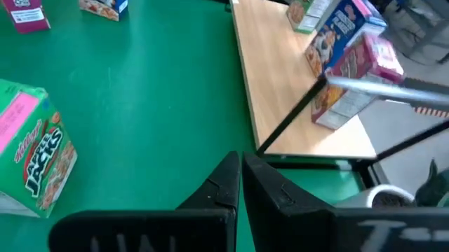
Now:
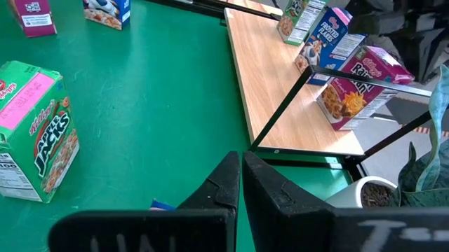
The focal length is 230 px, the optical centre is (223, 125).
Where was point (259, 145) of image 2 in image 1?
[266, 151]
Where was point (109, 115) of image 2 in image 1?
[108, 119]
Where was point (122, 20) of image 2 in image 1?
[119, 11]
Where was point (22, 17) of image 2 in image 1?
[12, 12]
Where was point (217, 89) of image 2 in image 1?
[221, 86]
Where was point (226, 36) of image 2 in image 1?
[231, 24]
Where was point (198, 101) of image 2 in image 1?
[201, 99]
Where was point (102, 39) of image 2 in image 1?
[99, 33]
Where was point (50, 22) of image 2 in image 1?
[42, 17]
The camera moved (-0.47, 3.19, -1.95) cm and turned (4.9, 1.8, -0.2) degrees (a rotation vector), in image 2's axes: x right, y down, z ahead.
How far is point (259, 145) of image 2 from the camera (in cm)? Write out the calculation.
Same point in image 1: (266, 151)
Lens distortion: small
Corrected for the turn = (266, 151) rotated by (-4.9, -1.8, 0.2) degrees = (259, 171)
Disparity in y = 171 - 145 = 26 px
Pixels from centre = 171 - 125 = 46 px
Depth = (focal length * move down - pixels from centre * move ahead) / disparity = (230 * 3.19 - 46 * (-1.95)) / 26 = (733.7 - (-89.7)) / 26 = 823.4 / 26 = 31.7 cm
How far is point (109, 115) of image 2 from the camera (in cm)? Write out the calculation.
Same point in image 1: (108, 119)
Lens distortion: small
Corrected for the turn = (108, 119) rotated by (-4.9, -1.8, 0.2) degrees = (99, 138)
Disparity in y = 138 - 115 = 23 px
Pixels from centre = 138 - 125 = 13 px
Depth = (focal length * move down - pixels from centre * move ahead) / disparity = (230 * 3.19 - 13 * (-1.95)) / 23 = (733.7 - (-25.35)) / 23 = 759.05 / 23 = 33.0 cm
